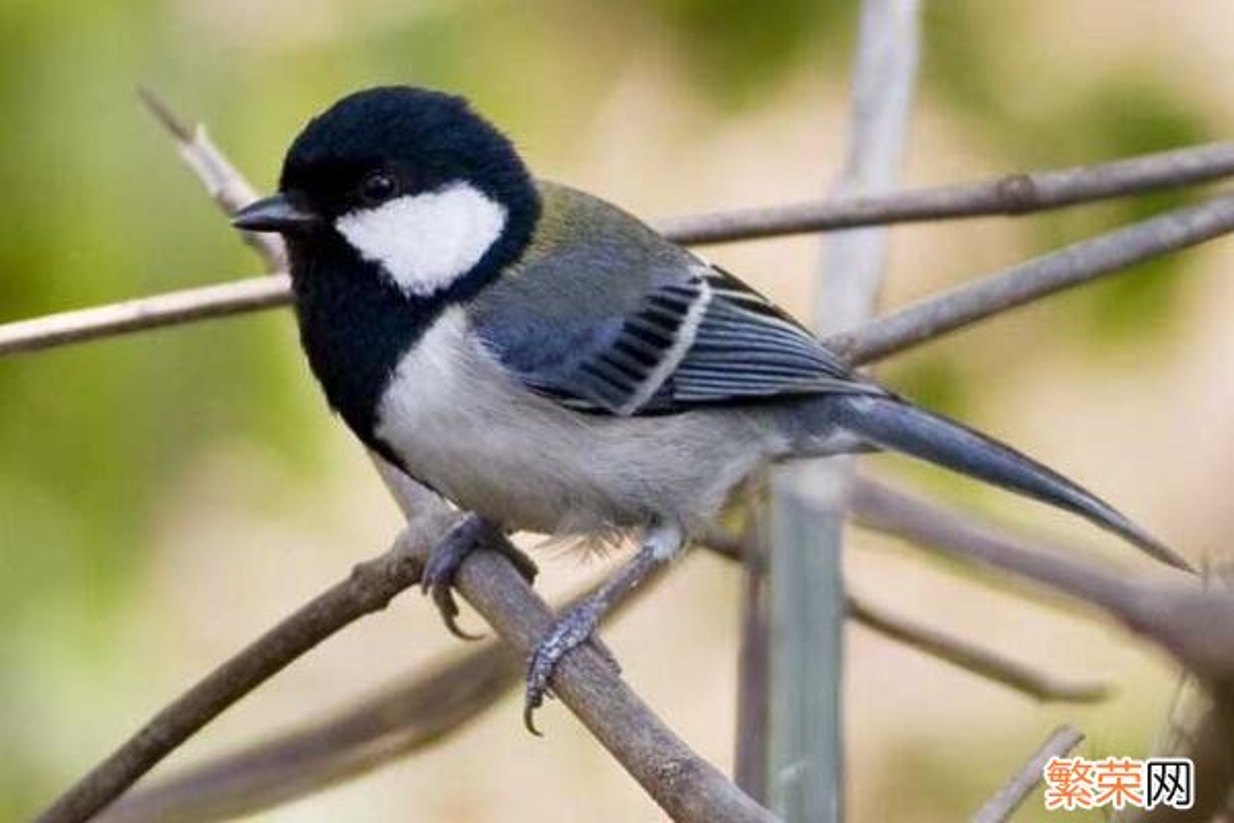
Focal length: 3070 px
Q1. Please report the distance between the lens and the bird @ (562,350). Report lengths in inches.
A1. 16.2 in

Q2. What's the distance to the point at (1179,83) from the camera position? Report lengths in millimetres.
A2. 478 mm

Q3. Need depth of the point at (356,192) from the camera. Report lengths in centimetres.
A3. 39.5 cm

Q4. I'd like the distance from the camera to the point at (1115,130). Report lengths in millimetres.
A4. 469 mm

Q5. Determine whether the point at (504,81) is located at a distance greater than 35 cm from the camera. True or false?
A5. true

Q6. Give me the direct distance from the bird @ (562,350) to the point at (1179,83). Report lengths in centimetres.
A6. 12.3 cm

